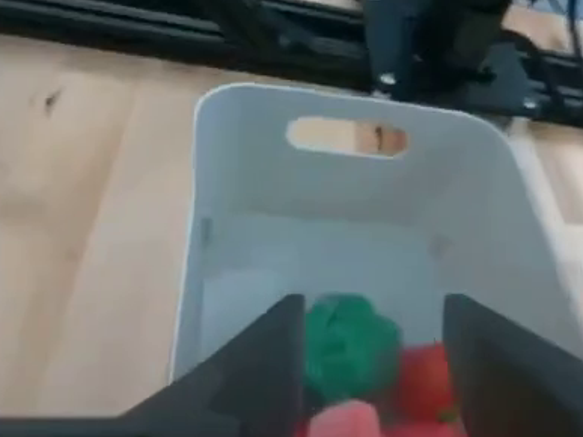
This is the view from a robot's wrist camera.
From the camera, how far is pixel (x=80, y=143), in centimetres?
28 centimetres

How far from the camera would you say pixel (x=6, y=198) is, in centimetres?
25 centimetres

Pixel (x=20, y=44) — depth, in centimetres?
32 centimetres

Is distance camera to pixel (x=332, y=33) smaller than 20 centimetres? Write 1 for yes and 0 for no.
0

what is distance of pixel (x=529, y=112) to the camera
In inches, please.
13 inches

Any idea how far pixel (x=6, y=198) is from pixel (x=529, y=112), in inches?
13 inches

